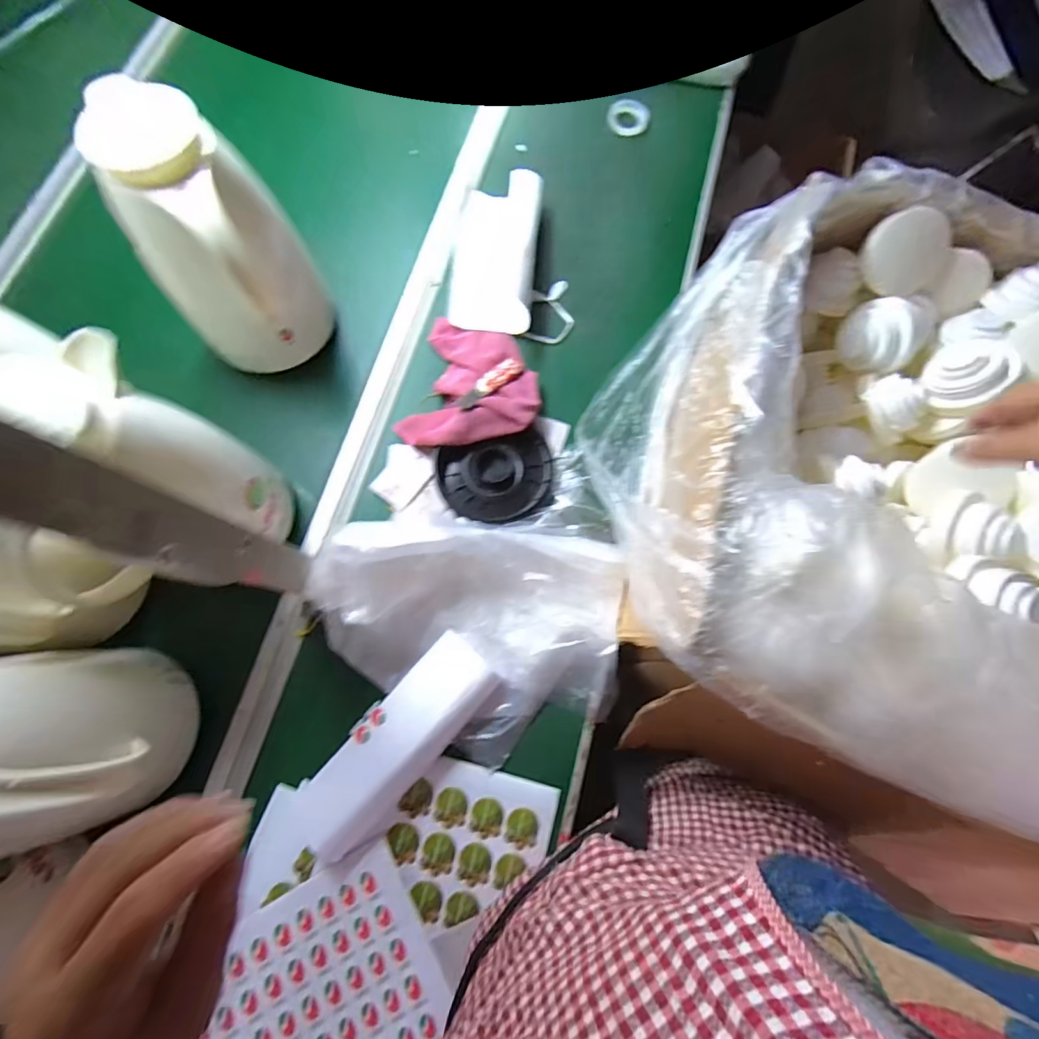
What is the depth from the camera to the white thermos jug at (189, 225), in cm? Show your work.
Edges: (104, 76), (298, 366)
True size parallel to the image plane ≈ 36.7 cm
Apparent size = √((298 - 104)² + (366 - 76)²) = 349 px
Focal length ≈ 480 px
Depth = focal length × true size / apparent size = 480 × 36.7 / 349 = 50.5 cm
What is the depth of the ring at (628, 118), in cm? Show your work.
Edges: (606, 117), (651, 117)
True size parallel to the image plane ≈ 7.0 cm
Apparent size = 651 - 606 = 45 px
Depth = focal length × true size / apparent size = 480 × 7.0 / 45 = 74.7 cm
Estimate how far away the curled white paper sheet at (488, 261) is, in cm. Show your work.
Edges: (516, 169), (500, 333)
True size parallel to the image plane ≈ 22.5 cm
Apparent size = √((516 - 500)² + (333 - 169)²) = 165 px
Depth = focal length × true size / apparent size = 480 × 22.5 / 165 = 65.5 cm
